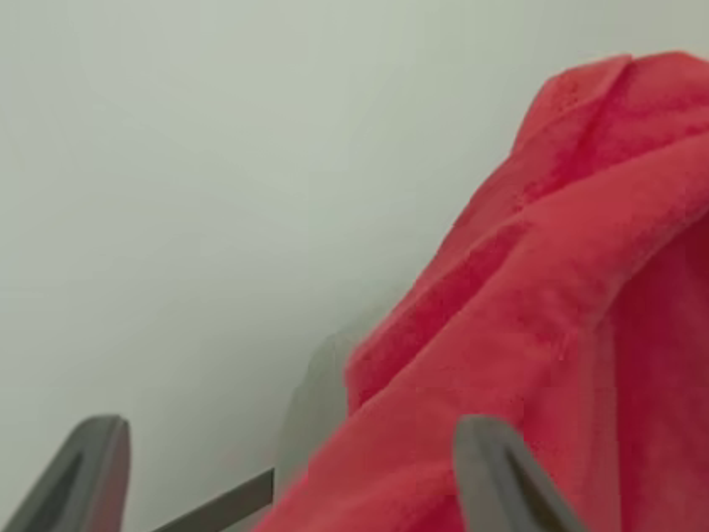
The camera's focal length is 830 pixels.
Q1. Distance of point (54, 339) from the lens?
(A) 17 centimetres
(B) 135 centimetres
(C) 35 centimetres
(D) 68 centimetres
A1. (D)

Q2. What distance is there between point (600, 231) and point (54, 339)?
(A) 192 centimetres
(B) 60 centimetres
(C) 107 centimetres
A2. (B)

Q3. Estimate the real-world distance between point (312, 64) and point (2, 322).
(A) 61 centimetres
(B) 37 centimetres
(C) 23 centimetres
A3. (B)

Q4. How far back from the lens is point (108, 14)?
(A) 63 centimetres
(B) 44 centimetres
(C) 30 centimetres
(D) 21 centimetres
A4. (A)

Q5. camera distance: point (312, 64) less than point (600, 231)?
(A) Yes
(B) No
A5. (B)

